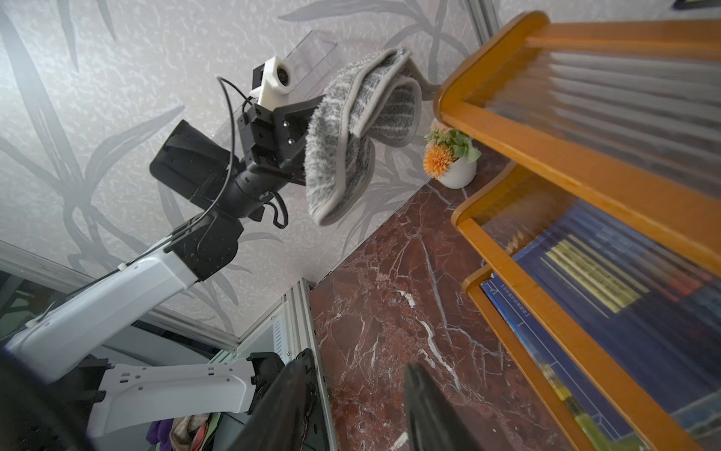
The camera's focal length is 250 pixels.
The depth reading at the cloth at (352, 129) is 21.8cm.
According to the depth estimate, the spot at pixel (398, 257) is 57.4cm from the camera.
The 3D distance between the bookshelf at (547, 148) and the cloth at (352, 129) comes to 13.9cm.
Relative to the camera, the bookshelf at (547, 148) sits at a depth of 14.9cm.
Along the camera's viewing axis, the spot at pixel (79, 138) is 46.0cm out.
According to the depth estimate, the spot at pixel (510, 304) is 34.2cm from the camera.
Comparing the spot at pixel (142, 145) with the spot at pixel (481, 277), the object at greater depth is the spot at pixel (142, 145).
